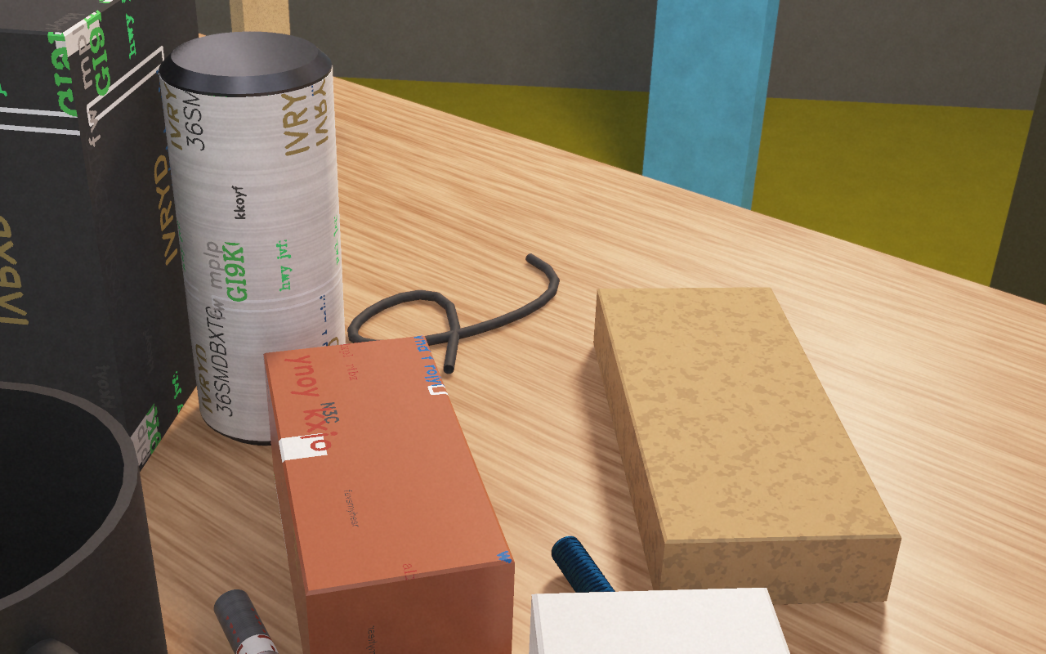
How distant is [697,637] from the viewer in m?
0.28

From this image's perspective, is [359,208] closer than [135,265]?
No

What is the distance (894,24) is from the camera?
344.3 centimetres

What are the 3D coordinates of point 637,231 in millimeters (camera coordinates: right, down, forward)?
(55, -46, 590)

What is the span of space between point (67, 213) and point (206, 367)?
7.7 centimetres

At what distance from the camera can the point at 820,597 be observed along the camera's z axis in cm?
36.8

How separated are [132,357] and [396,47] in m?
3.26

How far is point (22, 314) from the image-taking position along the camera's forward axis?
15.05 inches

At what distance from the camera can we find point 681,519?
1.186 feet

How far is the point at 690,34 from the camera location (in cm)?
261.8

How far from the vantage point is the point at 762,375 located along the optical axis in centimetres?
43.2

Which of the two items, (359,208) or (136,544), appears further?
(359,208)

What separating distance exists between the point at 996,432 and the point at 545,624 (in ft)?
0.80

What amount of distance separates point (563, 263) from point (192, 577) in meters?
0.24

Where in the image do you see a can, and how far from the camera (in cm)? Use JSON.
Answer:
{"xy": [253, 212], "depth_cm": 38.1}

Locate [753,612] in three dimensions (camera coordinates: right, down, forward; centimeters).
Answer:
(5.4, 6.6, 28.5)

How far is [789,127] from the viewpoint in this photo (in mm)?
3360
